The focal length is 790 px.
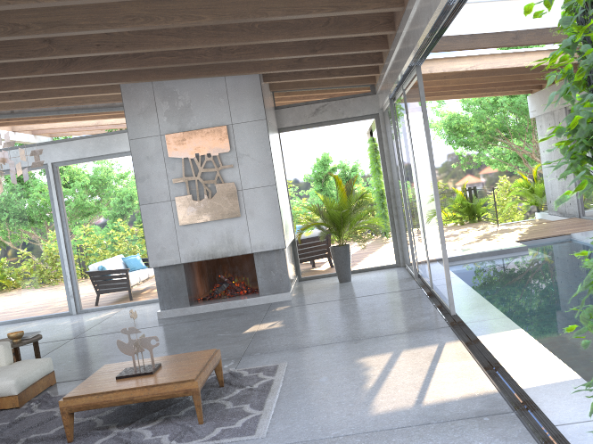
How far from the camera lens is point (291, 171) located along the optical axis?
541 inches

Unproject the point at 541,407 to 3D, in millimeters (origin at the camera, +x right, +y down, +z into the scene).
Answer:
(1587, 1198, 5061)

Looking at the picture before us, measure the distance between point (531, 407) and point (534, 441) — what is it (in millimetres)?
617

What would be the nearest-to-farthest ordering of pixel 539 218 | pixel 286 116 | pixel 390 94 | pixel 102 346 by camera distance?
pixel 102 346 → pixel 390 94 → pixel 286 116 → pixel 539 218

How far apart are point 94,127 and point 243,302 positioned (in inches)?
177

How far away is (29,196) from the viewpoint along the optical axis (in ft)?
46.0

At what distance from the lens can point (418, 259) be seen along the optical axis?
11768 millimetres

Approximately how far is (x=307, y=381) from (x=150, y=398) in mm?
1433

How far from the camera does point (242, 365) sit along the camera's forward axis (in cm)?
773

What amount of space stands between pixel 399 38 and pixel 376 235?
19.5ft

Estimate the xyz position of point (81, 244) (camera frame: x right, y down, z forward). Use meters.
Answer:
(-3.76, 0.40, 14.01)

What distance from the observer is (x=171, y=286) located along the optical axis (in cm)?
1191

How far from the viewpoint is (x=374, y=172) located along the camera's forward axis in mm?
13664

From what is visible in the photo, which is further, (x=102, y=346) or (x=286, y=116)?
(x=286, y=116)

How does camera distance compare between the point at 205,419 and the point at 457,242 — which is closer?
the point at 205,419

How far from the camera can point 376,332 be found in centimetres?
831

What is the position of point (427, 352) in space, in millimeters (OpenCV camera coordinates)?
(1175, 1170, 7041)

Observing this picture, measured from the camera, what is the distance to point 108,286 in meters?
14.0

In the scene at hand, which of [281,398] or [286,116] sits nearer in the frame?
[281,398]

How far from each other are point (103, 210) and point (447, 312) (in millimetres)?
7337

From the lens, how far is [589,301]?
847 cm

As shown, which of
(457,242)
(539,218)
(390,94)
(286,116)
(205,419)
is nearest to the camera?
(205,419)

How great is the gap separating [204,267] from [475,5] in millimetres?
6280
